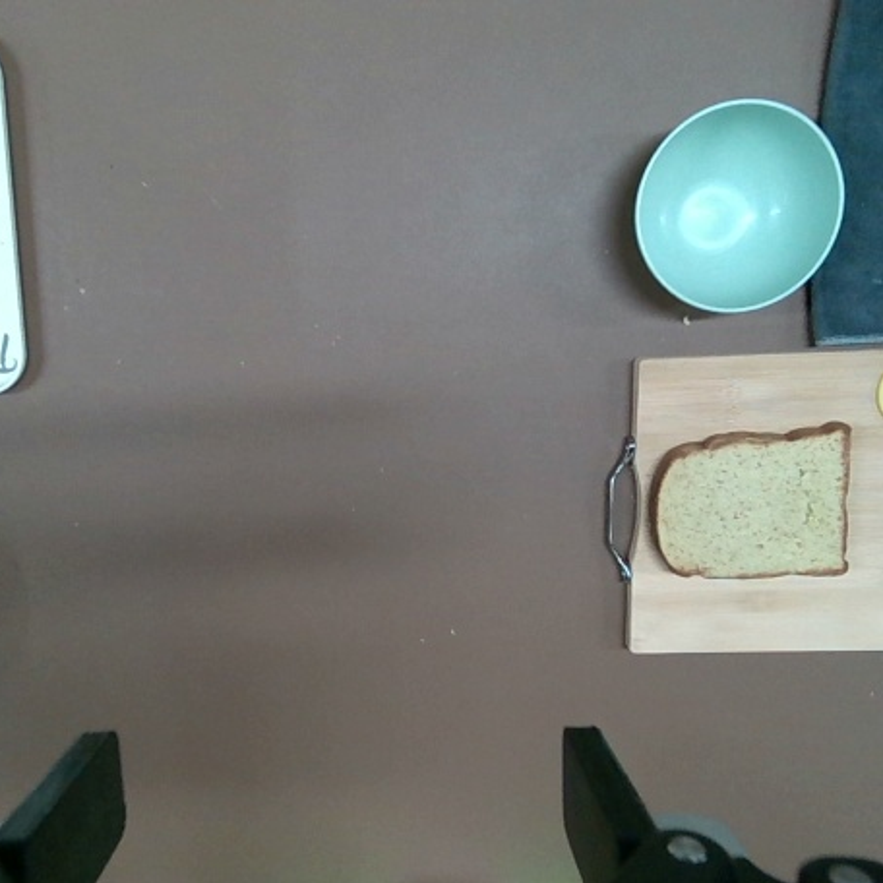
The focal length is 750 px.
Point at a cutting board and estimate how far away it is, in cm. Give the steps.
Location: (688, 397)
Edges: (815, 351), (819, 649)
Size in the image = √((819 − 815)² + (649 − 351)²) = 298 px
Real size ≈ 23.5 cm
Distance = focal length × real size / size in the image = 750 × 23.5 / 298 = 59.1 cm
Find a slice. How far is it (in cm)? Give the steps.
Location: (744, 504)
Edges: (649, 507), (844, 498)
Size in the image = √((844 − 649)² + (507 − 498)²) = 195 px
Real size ≈ 14.5 cm
Distance = focal length × real size / size in the image = 750 × 14.5 / 195 = 55.8 cm
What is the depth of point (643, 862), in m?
0.102
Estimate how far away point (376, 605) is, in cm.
61.3
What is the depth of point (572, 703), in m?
0.621
